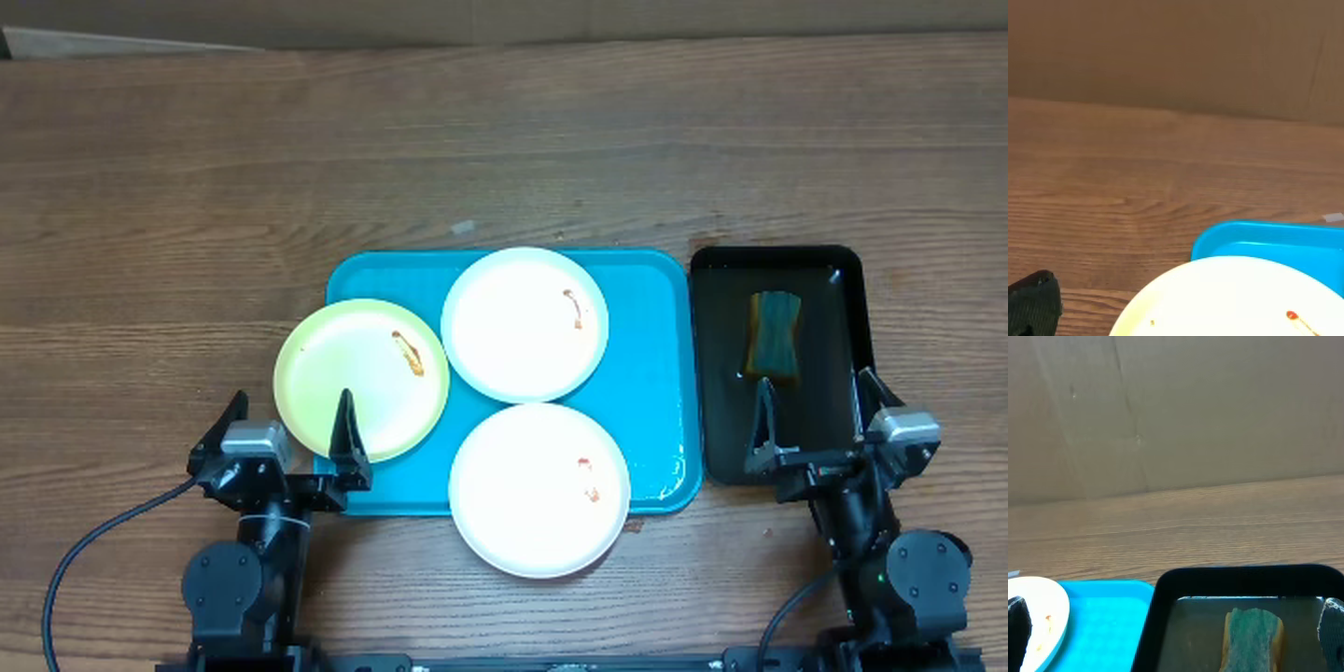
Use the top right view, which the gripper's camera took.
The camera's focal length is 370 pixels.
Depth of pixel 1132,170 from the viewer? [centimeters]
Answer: 45.9
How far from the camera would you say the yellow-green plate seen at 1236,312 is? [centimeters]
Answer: 27.2
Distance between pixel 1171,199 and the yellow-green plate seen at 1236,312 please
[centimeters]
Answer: 16.7
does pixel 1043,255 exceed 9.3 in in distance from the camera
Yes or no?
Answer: Yes
